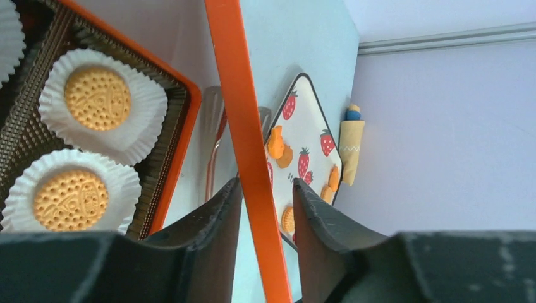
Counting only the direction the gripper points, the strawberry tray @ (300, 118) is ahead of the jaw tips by 11.8in.
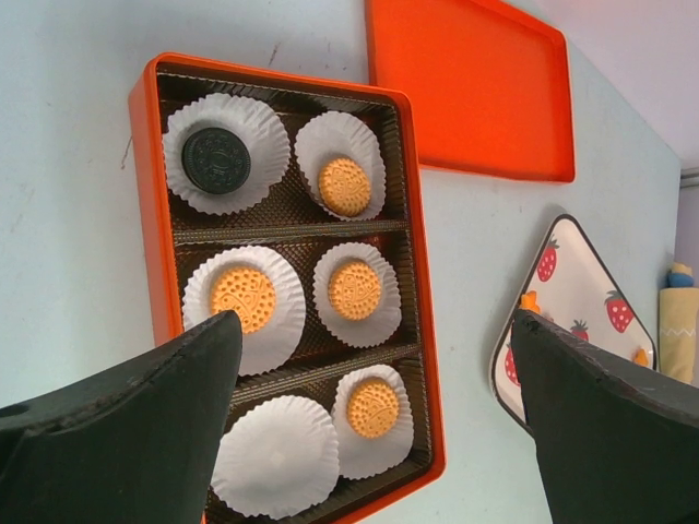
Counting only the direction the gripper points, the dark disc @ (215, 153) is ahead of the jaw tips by 7.3in.
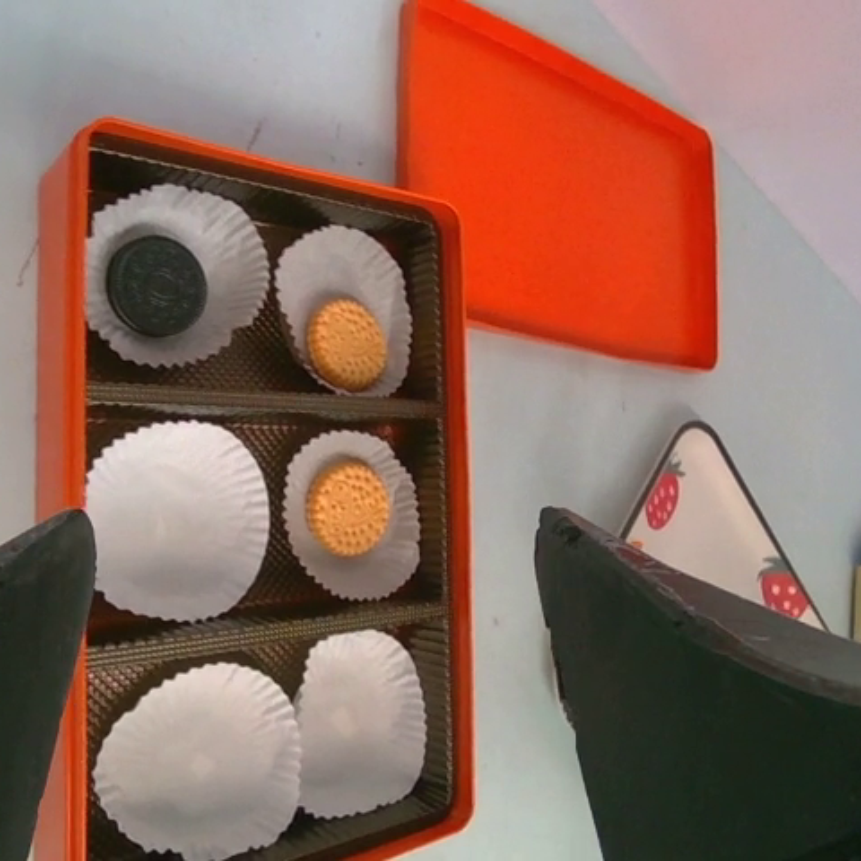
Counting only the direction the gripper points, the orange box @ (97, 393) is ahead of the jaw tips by 4.9in.
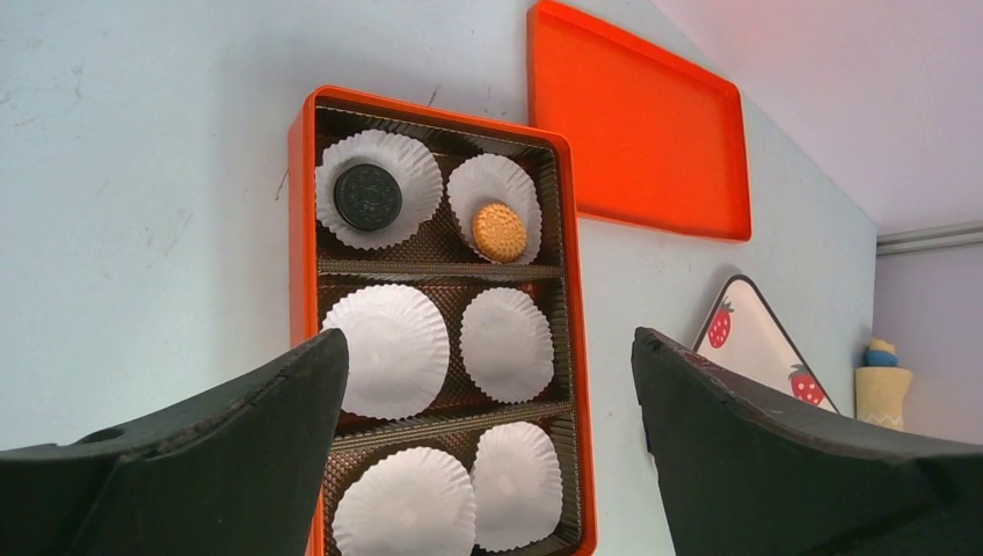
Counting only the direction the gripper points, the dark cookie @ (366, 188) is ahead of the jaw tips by 7.3in.
